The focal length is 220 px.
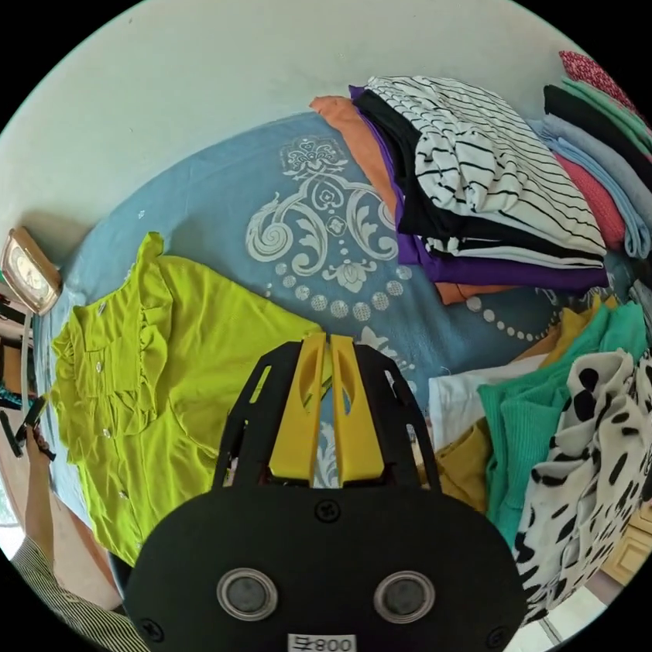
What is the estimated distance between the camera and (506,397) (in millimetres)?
107

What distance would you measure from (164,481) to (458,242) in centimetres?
46.7

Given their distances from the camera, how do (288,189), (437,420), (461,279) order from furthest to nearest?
(288,189), (461,279), (437,420)

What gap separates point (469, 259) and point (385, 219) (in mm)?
116

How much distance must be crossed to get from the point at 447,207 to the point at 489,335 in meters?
0.15

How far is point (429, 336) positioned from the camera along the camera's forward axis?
208 millimetres

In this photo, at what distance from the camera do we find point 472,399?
14.8 cm

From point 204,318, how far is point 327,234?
0.608 feet

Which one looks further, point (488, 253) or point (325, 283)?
point (325, 283)

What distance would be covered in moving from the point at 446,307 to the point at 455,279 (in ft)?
0.13

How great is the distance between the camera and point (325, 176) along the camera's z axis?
0.896 feet

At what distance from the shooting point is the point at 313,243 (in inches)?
9.89

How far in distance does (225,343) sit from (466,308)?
0.908 ft

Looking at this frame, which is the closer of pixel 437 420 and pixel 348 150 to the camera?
pixel 437 420

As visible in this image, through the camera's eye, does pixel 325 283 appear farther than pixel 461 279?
Yes

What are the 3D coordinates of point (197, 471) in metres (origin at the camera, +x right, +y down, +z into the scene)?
(-0.161, 0.177, 0.203)

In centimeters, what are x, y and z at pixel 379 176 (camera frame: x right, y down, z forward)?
(6.5, -18.6, 23.2)

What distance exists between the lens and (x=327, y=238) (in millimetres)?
250

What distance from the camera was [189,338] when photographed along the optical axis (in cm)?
25.0

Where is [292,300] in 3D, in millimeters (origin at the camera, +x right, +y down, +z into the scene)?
(-37, -29, 240)

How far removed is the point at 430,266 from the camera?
0.19m

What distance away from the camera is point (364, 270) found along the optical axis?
234 mm

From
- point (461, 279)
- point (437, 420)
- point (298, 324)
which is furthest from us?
point (298, 324)
